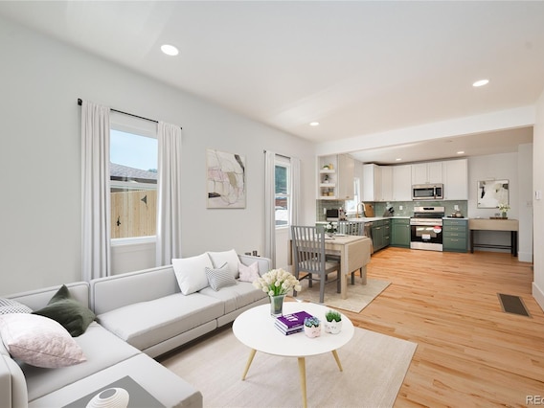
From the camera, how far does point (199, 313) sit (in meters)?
2.44

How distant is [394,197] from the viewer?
8.31 meters

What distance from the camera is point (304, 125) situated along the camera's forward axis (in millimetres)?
4623

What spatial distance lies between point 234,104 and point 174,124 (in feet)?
2.92

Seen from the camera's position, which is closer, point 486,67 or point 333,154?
point 486,67

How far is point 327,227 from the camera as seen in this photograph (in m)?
4.31

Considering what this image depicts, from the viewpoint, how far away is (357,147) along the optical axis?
526cm

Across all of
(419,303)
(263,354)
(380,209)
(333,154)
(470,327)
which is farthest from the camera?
(380,209)

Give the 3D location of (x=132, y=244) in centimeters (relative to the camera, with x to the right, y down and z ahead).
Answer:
(-147, 43, 287)

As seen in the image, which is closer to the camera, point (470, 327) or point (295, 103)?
point (470, 327)

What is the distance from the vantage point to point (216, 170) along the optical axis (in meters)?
3.72

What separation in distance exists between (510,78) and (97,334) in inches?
179

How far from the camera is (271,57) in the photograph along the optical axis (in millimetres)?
2547

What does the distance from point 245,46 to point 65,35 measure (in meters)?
1.52

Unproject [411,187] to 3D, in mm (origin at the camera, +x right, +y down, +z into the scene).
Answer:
(4262, -510, 7971)

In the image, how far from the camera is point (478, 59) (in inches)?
97.9

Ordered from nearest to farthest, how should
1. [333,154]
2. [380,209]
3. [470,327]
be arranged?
1. [470,327]
2. [333,154]
3. [380,209]

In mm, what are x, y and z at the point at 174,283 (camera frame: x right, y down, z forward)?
(-1039, 849, 2900)

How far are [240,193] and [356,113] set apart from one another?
2.13 meters

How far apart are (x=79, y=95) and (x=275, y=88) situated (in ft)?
6.48

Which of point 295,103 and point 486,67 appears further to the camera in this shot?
point 295,103

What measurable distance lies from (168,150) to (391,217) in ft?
23.0

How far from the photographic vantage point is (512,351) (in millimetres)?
2347
